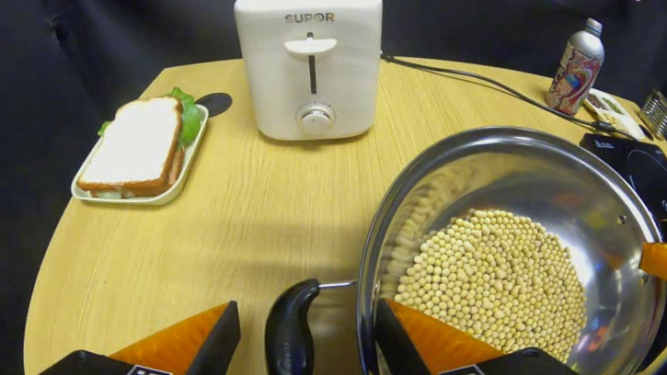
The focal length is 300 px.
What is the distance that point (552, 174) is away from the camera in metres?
0.195

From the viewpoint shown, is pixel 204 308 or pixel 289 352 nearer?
pixel 289 352

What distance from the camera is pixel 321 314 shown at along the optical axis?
18.4 centimetres

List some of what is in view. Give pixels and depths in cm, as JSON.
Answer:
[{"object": "sandwich", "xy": [142, 151], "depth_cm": 23.2}, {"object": "white toaster", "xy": [309, 56], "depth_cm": 20.8}]

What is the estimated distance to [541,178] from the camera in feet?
0.662

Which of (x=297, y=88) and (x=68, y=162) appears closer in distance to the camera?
(x=297, y=88)

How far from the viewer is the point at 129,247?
206 millimetres

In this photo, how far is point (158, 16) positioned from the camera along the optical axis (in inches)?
15.09

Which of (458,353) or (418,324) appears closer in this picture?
(458,353)

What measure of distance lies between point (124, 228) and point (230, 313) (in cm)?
16.8

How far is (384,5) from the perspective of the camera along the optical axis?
0.430 m

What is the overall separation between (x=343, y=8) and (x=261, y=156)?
0.171m

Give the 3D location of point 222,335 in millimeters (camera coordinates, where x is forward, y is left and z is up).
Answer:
(111, 49, -76)

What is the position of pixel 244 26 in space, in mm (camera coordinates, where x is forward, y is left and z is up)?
(187, 66, 141)

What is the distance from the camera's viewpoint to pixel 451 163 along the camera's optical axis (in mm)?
180

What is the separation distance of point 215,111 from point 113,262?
0.226m

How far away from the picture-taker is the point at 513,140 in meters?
0.184

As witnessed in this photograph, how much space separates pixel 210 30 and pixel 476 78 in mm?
471
